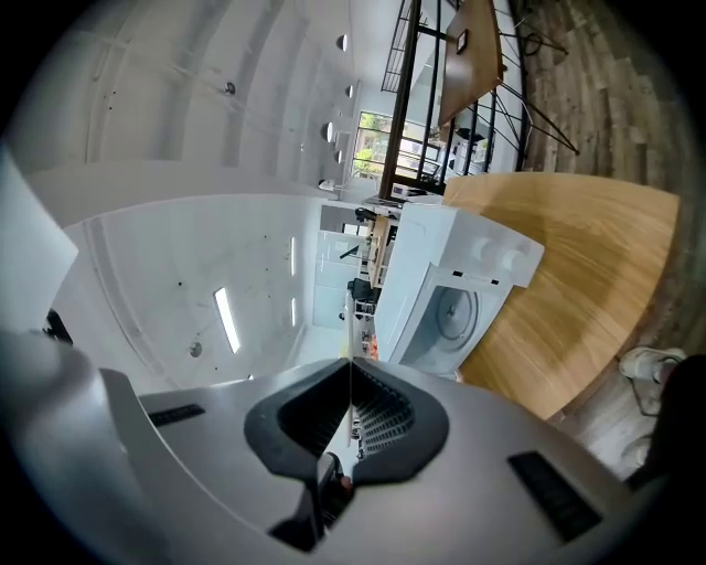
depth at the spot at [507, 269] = 9.7 inches
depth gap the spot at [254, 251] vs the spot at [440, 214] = 133.2 inches
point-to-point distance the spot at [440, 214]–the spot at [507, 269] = 6.7 inches
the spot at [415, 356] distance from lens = 18.6 inches
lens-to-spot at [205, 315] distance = 94.2 inches
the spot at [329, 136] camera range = 127.9 inches
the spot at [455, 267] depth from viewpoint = 9.7 inches
